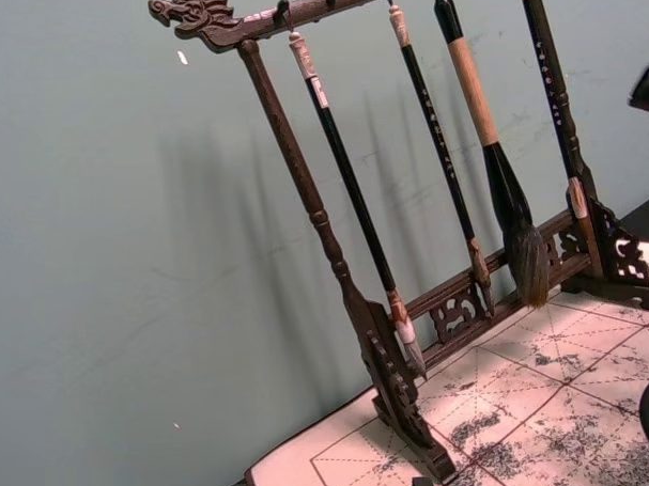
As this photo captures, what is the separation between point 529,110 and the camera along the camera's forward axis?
1.507 ft

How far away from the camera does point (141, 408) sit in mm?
358

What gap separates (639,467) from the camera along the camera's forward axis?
22.3 centimetres

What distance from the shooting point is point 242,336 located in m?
0.38

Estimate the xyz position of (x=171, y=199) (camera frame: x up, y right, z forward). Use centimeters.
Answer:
(3.6, -12.7, 34.8)

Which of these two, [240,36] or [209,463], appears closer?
[240,36]

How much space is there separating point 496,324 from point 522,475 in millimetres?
112

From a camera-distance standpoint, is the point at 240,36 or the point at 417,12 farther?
the point at 417,12

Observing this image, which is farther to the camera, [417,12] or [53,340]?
[417,12]

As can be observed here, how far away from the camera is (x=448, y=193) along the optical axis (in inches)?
17.10

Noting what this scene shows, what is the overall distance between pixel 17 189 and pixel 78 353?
13.5cm

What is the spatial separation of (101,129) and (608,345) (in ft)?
1.35

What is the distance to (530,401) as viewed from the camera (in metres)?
0.28

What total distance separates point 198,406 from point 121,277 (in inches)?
5.28

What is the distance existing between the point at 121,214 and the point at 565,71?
0.48m

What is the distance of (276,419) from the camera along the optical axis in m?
0.40

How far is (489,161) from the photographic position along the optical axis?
1.051ft

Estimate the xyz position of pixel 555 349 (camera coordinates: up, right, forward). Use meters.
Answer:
(-0.079, 0.171, 0.312)

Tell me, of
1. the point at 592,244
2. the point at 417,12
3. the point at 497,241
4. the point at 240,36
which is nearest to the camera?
the point at 240,36

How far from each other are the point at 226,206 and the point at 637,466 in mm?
323

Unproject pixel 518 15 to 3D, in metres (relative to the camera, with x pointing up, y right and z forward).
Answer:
(0.240, 0.204, 0.439)

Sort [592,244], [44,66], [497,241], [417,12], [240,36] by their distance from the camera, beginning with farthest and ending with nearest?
[497,241]
[417,12]
[592,244]
[44,66]
[240,36]

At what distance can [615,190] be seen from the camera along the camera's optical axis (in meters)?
0.52
